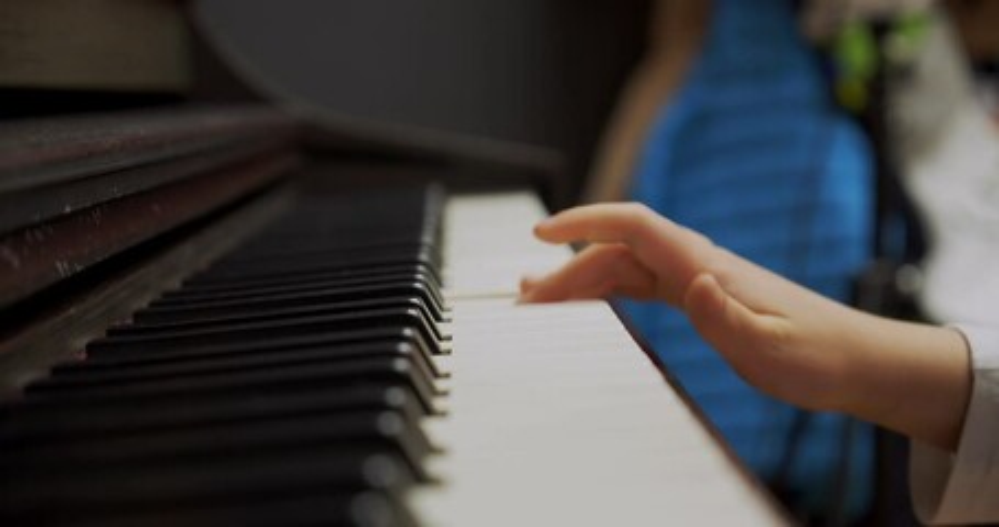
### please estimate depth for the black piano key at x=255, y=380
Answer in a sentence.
From the viewpoint of this photo, the black piano key at x=255, y=380 is 39.9 centimetres away.

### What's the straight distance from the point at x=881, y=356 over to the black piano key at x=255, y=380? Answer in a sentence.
As the crow flies, the point at x=881, y=356 to the black piano key at x=255, y=380 is 19.4 centimetres.

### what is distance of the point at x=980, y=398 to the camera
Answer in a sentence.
The point at x=980, y=398 appears at a camera distance of 49.8 centimetres.

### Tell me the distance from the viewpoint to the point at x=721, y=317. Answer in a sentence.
The point at x=721, y=317 appears at a camera distance of 48.6 centimetres.

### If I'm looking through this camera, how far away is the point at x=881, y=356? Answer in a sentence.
From the viewpoint of this photo, the point at x=881, y=356 is 49.4 centimetres away.

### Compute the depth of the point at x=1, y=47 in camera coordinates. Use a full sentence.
The distance between the camera and the point at x=1, y=47 comes out to 51.2 centimetres.

